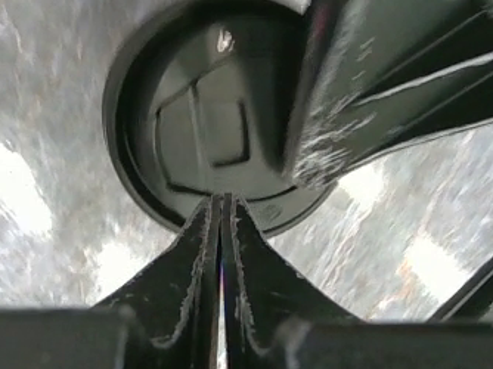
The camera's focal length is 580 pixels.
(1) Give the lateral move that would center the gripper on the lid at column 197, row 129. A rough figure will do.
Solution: Left: 8 millimeters.
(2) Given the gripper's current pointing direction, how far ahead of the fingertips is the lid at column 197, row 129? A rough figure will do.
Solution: 37 millimeters.
